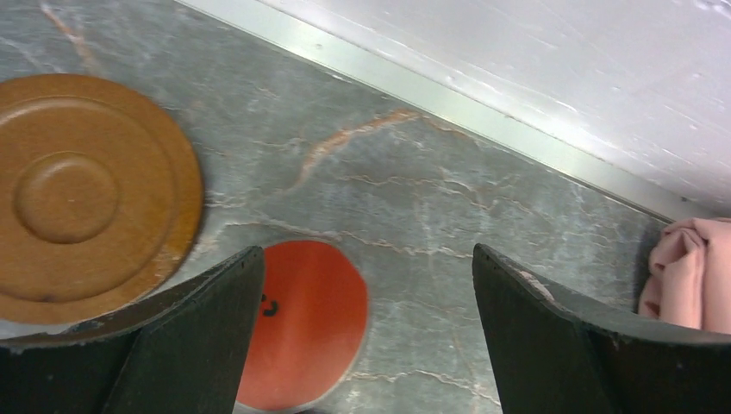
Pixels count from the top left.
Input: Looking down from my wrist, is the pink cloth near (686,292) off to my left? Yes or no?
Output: no
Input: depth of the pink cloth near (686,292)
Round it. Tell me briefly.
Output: Close to 8 in.
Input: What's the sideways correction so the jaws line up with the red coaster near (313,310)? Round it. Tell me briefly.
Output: Roughly 1 in to the left for the red coaster near (313,310).
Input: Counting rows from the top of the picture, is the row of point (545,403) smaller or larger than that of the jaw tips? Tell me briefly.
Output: The row number is larger for point (545,403).
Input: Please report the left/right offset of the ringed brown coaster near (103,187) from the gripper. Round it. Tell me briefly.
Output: Should be 5 in to the left.
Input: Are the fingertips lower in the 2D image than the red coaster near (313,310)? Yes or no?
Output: No.
